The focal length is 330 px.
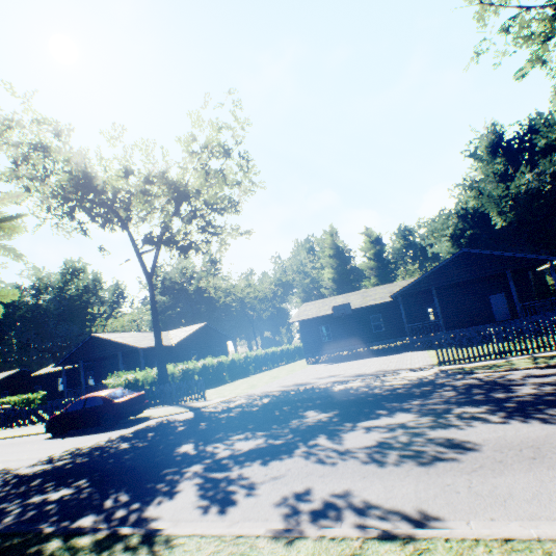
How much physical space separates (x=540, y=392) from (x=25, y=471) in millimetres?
13781

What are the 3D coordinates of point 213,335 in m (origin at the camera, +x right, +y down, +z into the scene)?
(-7.97, 7.26, 41.12)

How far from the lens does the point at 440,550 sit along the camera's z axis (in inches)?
108

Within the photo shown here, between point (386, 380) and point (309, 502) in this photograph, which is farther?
point (386, 380)

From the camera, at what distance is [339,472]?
5.08 meters

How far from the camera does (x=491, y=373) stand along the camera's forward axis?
10.6 m

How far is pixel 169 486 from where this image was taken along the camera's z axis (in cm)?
590

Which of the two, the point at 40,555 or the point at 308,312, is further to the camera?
the point at 308,312

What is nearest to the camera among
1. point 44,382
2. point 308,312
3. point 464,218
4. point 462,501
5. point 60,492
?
point 462,501

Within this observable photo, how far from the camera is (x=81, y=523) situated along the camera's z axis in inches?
199

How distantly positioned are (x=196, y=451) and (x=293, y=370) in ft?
71.0

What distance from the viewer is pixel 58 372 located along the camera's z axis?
132 feet

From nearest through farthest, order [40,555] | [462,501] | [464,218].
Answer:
[462,501]
[40,555]
[464,218]

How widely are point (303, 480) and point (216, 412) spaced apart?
925cm

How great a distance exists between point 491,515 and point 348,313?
27.4m

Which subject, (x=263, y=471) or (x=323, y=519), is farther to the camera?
(x=263, y=471)

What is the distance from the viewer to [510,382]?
8764 mm

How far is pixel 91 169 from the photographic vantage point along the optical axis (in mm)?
21849

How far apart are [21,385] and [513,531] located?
6974cm

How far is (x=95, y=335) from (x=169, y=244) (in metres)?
16.2

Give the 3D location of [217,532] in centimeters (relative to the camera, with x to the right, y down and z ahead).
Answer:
(-71, 303, 376)

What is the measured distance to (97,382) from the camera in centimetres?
3790

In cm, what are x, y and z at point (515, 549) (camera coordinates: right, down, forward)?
(198, 226, 257)
